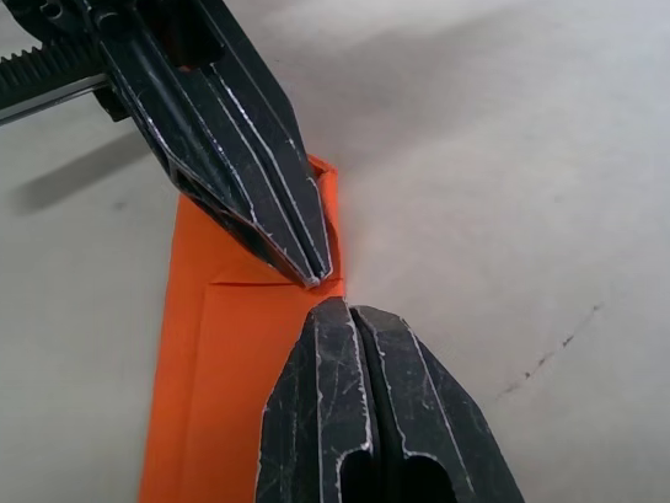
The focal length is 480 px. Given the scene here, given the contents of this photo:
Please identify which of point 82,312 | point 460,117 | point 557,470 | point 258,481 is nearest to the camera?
point 258,481

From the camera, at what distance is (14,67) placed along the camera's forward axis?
4.18 inches

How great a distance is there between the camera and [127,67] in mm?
103

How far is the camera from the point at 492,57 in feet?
0.474

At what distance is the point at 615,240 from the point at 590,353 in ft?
0.095

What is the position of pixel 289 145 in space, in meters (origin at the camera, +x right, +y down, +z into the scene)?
(-0.010, -0.023, 0.107)

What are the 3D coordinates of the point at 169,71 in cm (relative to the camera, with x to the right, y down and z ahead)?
(-3.6, -3.9, 10.5)

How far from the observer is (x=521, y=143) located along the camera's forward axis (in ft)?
0.419

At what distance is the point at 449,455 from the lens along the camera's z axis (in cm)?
6.0

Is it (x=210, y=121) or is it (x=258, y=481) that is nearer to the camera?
(x=258, y=481)

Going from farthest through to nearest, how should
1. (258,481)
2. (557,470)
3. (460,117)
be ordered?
(460,117)
(557,470)
(258,481)

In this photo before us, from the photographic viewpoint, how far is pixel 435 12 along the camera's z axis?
0.158 metres

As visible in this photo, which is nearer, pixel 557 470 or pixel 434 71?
pixel 557 470

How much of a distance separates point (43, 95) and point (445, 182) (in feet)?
0.318

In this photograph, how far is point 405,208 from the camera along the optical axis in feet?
0.389

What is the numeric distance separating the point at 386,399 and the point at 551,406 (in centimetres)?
4.3

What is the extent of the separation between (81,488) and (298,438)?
5.2 centimetres

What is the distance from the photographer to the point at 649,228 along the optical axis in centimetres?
11.1

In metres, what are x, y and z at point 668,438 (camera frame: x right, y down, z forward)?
(0.060, 0.034, 0.087)

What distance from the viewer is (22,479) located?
0.287 ft

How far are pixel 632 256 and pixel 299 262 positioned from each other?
0.073 meters

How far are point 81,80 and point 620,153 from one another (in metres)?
0.131

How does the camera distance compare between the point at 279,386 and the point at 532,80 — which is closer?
the point at 279,386
